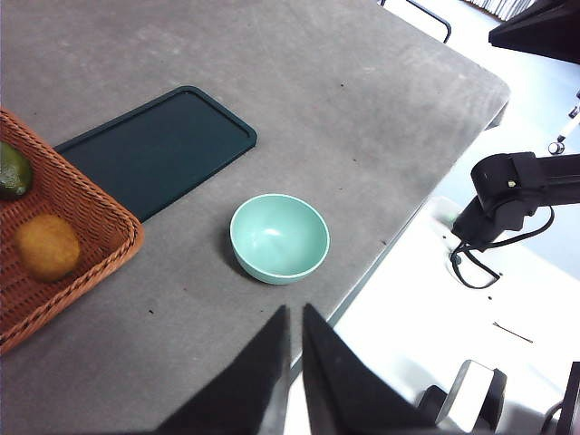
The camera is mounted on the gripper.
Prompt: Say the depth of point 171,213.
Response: 533 millimetres

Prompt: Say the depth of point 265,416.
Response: 80 millimetres

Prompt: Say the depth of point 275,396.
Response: 90 millimetres

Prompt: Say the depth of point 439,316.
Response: 531 millimetres

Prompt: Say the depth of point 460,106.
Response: 839 millimetres

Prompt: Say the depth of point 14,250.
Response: 451 millimetres

